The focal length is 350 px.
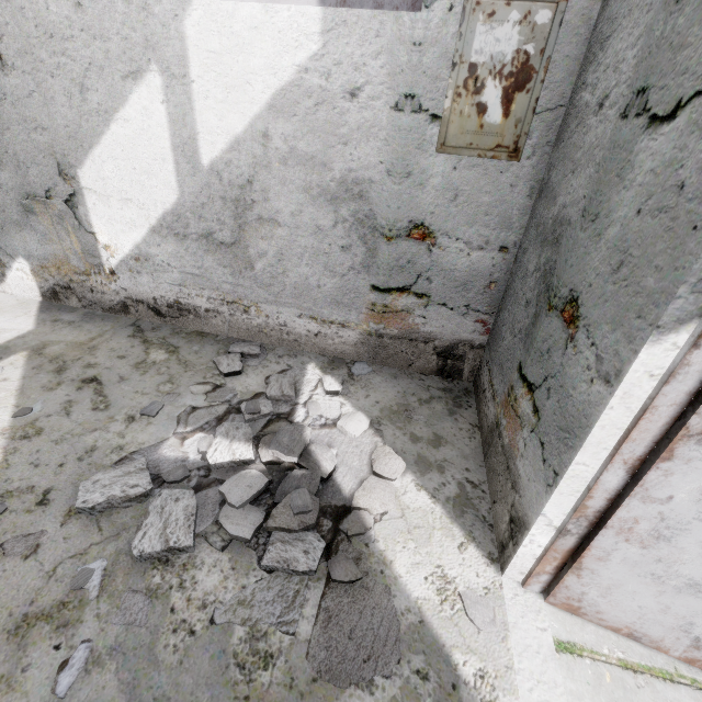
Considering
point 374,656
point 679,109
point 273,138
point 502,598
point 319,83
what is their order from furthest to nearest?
1. point 273,138
2. point 319,83
3. point 502,598
4. point 374,656
5. point 679,109

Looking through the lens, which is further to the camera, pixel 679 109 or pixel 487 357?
pixel 487 357

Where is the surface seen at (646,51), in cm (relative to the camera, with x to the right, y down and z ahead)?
(120, -122, 143)

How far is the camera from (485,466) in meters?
2.51

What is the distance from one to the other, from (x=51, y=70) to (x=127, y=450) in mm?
3025

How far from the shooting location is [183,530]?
6.07 ft

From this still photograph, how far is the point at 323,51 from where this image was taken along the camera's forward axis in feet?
7.71

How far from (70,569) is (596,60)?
379 centimetres

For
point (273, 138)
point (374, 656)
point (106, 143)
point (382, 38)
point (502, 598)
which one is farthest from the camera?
point (106, 143)

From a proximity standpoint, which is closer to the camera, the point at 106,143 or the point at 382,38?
the point at 382,38

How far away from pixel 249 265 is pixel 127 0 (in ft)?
6.34

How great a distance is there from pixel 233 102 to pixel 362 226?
1.30m

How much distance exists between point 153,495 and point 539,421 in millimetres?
2208

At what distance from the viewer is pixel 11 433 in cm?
238

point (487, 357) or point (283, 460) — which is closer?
point (283, 460)

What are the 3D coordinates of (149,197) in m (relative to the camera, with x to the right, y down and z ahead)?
(-1.79, -1.36, 3.12)

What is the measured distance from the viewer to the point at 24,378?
2.86m

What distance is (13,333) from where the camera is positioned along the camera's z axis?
134 inches

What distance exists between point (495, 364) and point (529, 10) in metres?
2.20

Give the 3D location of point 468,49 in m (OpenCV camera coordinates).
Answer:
(0.73, -1.87, 2.18)

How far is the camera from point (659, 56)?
1329 mm

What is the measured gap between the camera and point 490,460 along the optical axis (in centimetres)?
241

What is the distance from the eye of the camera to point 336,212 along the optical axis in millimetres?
2854
